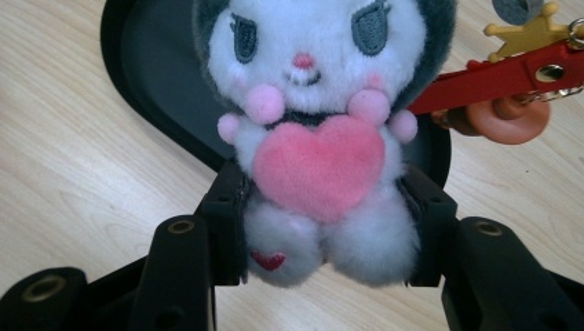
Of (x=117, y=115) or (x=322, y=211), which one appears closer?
(x=322, y=211)

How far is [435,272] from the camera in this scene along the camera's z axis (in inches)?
3.10

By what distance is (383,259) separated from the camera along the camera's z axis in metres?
0.074

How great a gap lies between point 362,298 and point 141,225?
197mm

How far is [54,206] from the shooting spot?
0.245 meters

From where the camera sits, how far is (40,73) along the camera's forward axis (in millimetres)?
248

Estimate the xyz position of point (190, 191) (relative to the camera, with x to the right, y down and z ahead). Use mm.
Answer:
(-84, 21, 250)

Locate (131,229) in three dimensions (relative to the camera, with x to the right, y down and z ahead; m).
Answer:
(-0.132, 0.053, 0.247)

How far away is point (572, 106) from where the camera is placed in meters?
0.271

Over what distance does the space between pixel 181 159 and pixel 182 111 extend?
0.040m

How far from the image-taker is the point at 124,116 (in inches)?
9.85

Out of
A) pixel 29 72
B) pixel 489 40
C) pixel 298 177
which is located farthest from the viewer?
pixel 489 40

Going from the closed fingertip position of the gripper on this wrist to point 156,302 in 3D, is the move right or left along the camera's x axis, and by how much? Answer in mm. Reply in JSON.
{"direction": "left", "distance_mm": 31}

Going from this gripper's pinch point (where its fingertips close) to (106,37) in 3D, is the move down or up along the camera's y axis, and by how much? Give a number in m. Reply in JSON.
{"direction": "up", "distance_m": 0.107}

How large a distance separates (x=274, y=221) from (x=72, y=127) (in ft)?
0.819

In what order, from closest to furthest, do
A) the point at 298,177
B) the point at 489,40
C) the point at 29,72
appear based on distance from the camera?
the point at 298,177, the point at 29,72, the point at 489,40

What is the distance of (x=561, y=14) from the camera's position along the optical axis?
10.83 inches

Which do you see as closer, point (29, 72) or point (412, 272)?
point (412, 272)

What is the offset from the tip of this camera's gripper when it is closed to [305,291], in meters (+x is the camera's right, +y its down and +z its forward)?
(0.003, 0.098, 0.139)

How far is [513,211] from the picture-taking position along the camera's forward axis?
0.867 feet

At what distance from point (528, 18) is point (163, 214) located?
14.58 inches

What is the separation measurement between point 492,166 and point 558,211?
2.88 inches

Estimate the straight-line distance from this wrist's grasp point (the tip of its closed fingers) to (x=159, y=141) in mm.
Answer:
185

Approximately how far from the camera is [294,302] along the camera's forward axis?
0.251 metres

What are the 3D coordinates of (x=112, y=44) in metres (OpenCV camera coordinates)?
(-0.142, -0.096, 0.235)

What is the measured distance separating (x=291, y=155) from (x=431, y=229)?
1.60 inches
